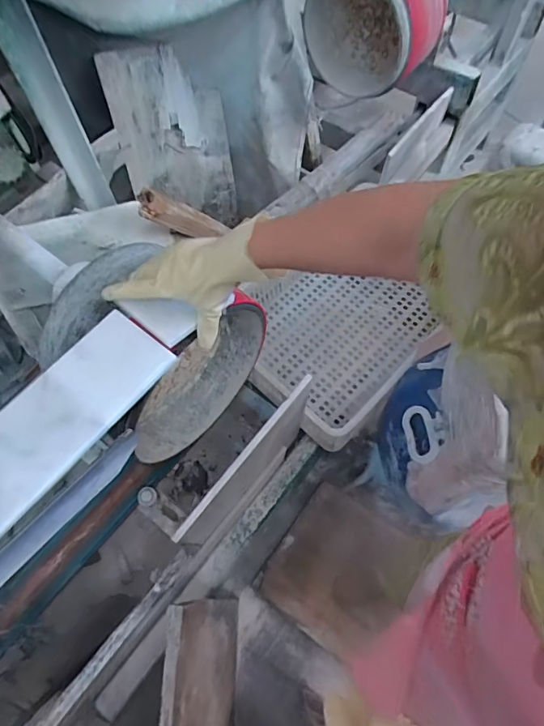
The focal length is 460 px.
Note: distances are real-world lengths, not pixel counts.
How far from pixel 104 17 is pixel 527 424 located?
1211 mm

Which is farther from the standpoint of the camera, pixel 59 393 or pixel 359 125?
pixel 359 125

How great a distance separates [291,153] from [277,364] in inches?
22.14

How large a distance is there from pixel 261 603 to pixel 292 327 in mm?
672

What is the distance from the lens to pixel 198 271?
47.6cm

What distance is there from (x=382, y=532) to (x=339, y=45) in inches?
46.40

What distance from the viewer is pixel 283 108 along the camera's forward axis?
3.696ft

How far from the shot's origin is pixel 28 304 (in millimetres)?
807

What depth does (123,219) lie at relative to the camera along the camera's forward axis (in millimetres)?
975

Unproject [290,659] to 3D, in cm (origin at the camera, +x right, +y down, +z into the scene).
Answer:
(4.1, 67.0, 103.4)

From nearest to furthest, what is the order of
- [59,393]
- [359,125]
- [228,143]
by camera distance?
[59,393]
[228,143]
[359,125]

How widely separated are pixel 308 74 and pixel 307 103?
0.254ft

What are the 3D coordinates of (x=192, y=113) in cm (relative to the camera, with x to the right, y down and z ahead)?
(-21.1, -65.8, 121.1)

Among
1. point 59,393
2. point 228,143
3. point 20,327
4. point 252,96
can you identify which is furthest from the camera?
point 228,143

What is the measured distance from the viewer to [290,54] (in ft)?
3.339

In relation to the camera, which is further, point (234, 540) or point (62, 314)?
point (234, 540)

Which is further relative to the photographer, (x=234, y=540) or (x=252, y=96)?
(x=252, y=96)

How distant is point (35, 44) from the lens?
0.703m

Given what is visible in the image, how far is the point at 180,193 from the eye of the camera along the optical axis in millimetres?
1355

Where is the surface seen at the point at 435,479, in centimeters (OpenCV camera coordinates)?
(28.1, 20.0, 78.7)

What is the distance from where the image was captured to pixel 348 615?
3.408 feet

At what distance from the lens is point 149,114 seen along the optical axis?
3.934ft

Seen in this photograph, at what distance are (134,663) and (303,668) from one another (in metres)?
0.384
